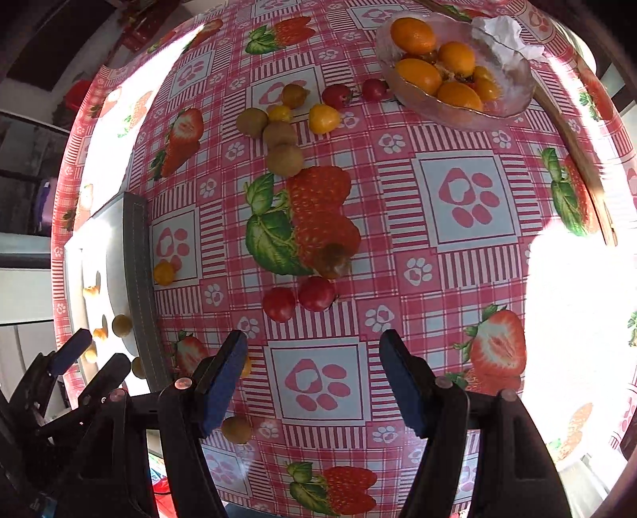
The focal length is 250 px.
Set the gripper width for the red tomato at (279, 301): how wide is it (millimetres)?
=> 22mm
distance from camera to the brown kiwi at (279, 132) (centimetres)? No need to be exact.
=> 16cm
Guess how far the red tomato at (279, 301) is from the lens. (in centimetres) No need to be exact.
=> 16cm
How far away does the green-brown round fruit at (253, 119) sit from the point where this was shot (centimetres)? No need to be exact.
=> 16cm
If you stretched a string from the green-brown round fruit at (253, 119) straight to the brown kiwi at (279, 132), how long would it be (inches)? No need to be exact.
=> 1in
